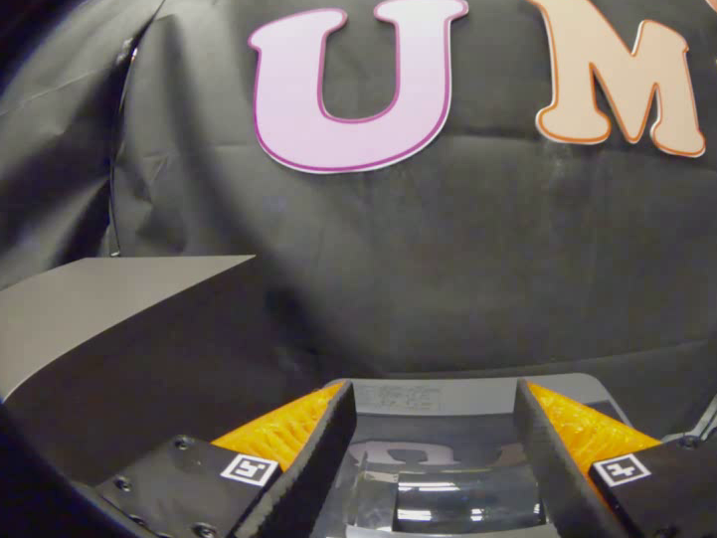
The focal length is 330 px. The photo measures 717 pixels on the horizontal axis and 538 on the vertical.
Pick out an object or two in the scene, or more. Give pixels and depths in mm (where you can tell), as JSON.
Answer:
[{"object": "pale label", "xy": [398, 397]}, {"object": "black cloth wall", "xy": [448, 252], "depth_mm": 384}, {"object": "washing machine lid", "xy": [448, 500]}, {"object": "grey flat board", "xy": [89, 301]}]

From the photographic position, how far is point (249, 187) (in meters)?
0.424

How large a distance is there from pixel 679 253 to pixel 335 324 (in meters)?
0.512

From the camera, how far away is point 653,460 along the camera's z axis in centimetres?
4.6

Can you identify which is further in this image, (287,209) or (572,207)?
(287,209)

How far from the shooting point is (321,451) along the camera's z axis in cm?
10.0

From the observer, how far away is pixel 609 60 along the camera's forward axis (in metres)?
0.241

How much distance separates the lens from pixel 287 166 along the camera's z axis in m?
0.404

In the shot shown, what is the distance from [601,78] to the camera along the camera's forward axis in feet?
0.846

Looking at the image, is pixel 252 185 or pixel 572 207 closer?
pixel 572 207

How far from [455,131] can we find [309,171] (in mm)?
188

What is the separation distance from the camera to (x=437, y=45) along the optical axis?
302mm

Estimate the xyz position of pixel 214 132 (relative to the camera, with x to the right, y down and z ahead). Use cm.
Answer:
(-22.5, -21.8, 40.6)

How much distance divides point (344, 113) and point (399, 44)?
12.6 cm

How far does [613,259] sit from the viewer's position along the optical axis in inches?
12.84

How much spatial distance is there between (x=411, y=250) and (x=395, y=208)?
0.062 metres

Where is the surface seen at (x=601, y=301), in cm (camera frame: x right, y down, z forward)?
(31.8, 5.4, 34.5)
